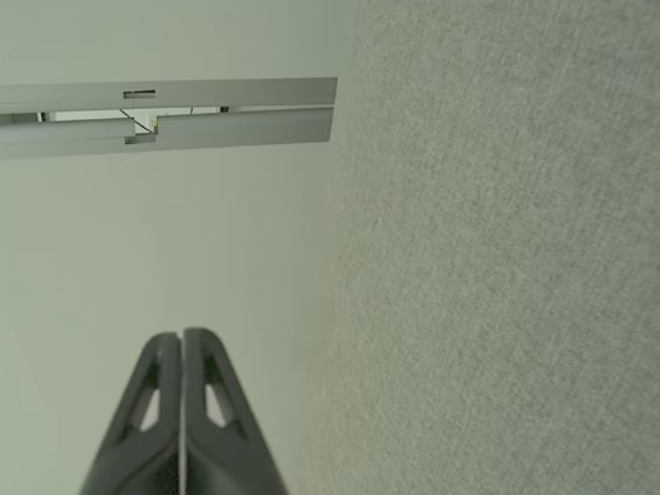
(1) Let me know the depth of the spot at (222, 241). (Unit: inches) No need to be exact.
Solution: 31
(2) I need to know which is nearer the camera, the spot at (326, 327) or the spot at (29, 251).
Solution: spot at (326, 327)
(3) Find out if the spot at (304, 182) is farther than 20 inches from the camera
Solution: yes
(4) Depth estimate for the spot at (281, 83), please. (Unit: inches) No need to be exact.
Solution: 28
(5) Camera-to-spot at (296, 192) range? (Unit: inches) No need to be exact.
Solution: 31
